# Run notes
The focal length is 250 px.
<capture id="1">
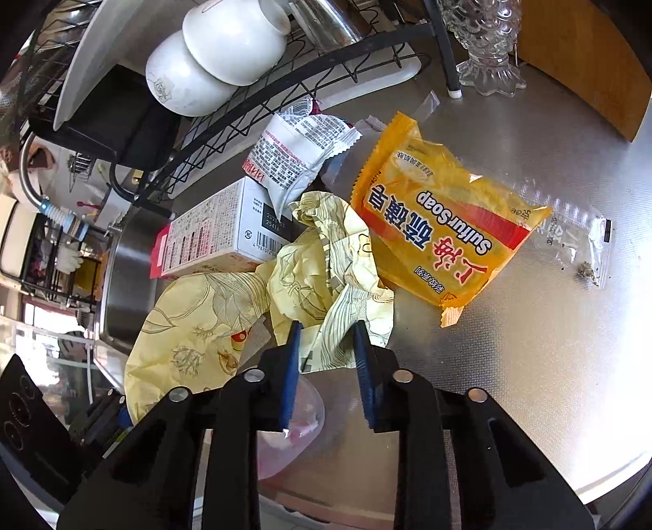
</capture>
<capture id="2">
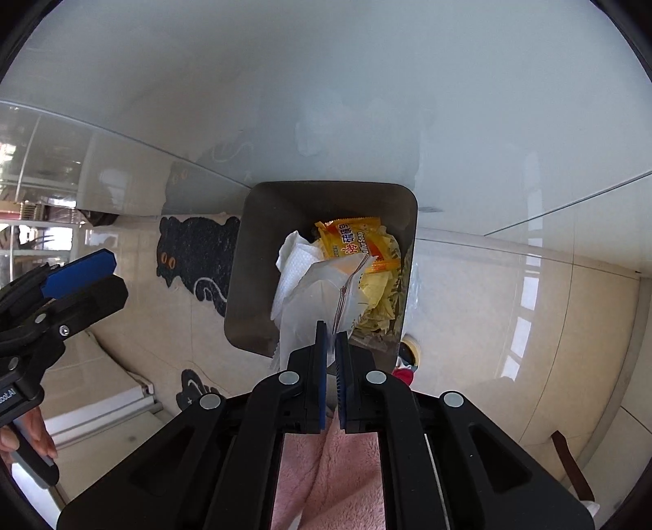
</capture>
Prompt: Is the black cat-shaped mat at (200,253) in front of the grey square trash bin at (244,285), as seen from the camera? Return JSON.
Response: {"result": false}

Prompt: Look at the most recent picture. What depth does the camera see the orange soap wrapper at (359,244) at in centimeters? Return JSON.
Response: {"result_cm": 27.5}

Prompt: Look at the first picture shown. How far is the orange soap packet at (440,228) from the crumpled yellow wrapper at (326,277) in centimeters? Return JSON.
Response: {"result_cm": 6.0}

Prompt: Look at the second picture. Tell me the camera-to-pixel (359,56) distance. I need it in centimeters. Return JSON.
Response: {"result_cm": 7.0}

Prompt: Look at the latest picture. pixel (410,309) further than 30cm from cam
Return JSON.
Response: {"result": true}

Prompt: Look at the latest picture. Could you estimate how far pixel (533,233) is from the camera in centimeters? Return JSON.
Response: {"result_cm": 31.7}

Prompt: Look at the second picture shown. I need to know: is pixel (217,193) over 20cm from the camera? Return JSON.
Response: {"result": true}

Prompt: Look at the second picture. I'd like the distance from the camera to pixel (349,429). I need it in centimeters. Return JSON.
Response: {"result_cm": 6.3}

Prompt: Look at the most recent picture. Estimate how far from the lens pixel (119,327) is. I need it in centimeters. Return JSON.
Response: {"result_cm": 103.8}

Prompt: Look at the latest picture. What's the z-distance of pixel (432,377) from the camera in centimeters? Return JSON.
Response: {"result_cm": 56.5}

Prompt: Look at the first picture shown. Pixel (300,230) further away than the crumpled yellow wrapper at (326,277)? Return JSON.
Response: {"result": true}

